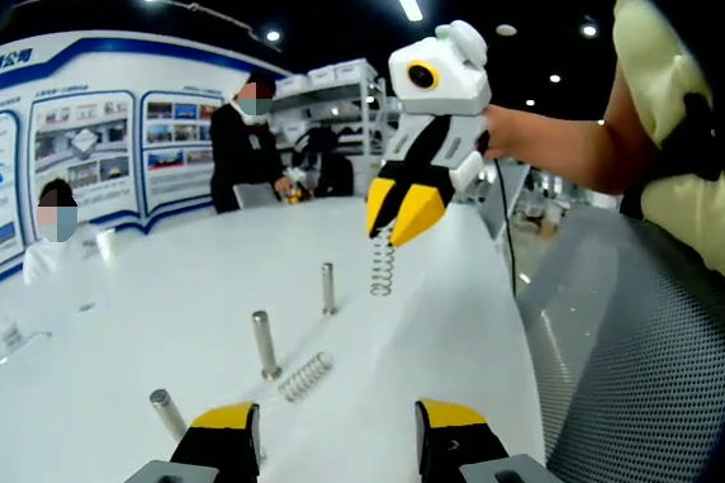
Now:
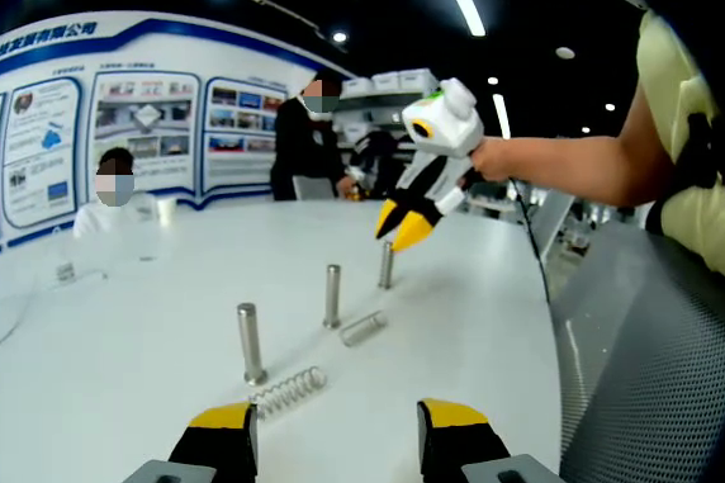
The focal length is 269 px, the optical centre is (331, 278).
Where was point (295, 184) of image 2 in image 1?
[237, 193]
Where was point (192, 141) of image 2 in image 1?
[131, 161]
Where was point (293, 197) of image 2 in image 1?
[236, 206]
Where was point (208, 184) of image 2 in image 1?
[151, 204]
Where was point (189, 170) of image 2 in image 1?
[131, 192]
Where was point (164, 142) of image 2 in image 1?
[103, 166]
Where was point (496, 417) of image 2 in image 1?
hidden
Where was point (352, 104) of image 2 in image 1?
[289, 103]
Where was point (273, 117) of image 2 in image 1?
[208, 126]
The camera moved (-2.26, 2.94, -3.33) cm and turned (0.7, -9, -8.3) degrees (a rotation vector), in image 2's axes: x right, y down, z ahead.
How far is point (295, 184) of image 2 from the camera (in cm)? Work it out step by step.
Same point in image 1: (237, 193)
Lens distortion: too large to triangulate
Depth: about 149.0 cm
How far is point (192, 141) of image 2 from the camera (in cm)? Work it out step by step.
Same point in image 1: (131, 161)
Lens distortion: too large to triangulate
Depth: about 184.0 cm
